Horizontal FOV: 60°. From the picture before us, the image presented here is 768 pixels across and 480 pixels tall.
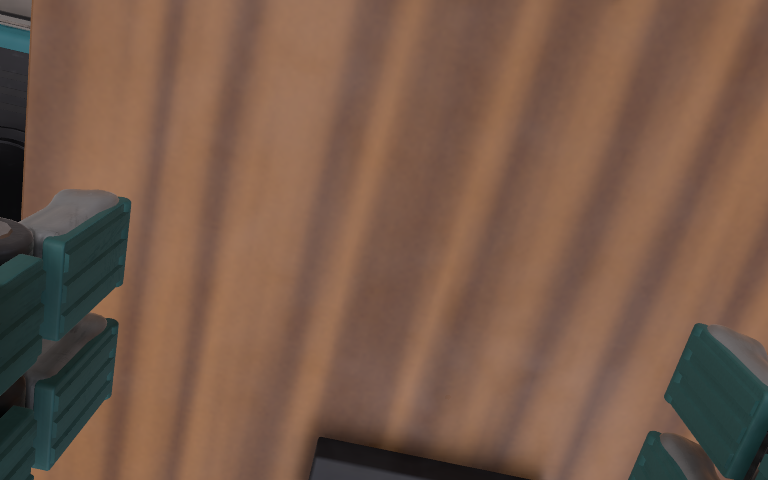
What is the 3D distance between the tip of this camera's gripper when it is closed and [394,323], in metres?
0.253

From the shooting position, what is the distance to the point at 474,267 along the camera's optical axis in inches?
15.17

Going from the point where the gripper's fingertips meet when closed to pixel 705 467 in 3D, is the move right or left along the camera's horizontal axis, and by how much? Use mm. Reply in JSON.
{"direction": "right", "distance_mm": 66}

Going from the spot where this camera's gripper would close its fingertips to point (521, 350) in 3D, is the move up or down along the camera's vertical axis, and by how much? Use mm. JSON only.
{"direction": "down", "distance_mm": 41}

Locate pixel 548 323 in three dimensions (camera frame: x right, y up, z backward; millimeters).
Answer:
(98, -50, -396)

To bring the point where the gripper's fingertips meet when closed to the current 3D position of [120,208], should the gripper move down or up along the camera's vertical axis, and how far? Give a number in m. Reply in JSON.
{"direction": "up", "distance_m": 0.032}

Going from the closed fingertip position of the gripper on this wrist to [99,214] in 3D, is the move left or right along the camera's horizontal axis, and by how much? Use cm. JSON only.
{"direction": "left", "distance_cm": 5.5}

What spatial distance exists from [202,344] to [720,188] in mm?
313

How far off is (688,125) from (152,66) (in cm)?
28.7

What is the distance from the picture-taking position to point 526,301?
0.392 meters

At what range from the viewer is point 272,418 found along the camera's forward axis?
1.383 feet

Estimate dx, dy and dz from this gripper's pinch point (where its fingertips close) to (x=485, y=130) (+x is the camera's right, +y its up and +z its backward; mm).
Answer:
(52, 85, -212)

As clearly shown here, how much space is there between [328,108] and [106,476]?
286mm

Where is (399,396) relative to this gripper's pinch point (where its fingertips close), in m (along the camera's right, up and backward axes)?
(0.007, -0.072, -0.268)

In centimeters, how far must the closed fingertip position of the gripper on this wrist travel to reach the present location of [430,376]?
27.0

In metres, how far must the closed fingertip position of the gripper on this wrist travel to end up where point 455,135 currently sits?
0.232

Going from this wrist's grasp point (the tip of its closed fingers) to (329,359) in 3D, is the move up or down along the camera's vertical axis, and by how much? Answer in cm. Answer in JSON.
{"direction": "down", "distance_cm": 4.7}

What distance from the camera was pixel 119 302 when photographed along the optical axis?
0.397 meters

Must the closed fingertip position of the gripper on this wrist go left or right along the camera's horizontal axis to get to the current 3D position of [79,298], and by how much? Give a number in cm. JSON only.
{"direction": "left", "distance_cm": 5.8}

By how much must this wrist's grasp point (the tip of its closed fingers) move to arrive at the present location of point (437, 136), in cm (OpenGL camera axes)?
(2.7, 8.2, -21.4)
